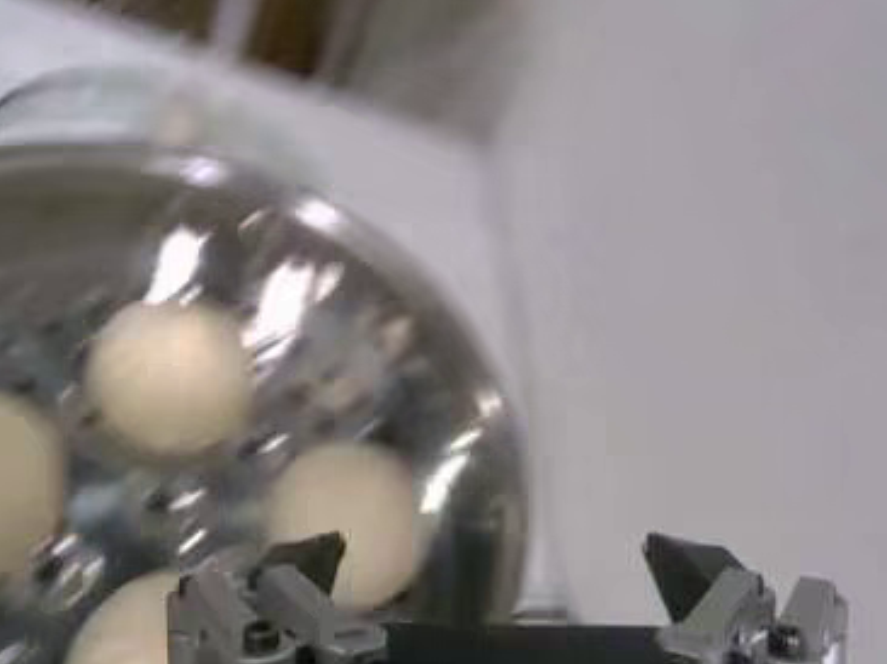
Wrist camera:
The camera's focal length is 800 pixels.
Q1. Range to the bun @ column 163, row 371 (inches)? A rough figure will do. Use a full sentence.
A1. The bun @ column 163, row 371 has a depth from the camera of 14 inches.

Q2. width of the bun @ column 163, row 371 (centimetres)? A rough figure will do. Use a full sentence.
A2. Edge to edge, the bun @ column 163, row 371 spans 7 centimetres.

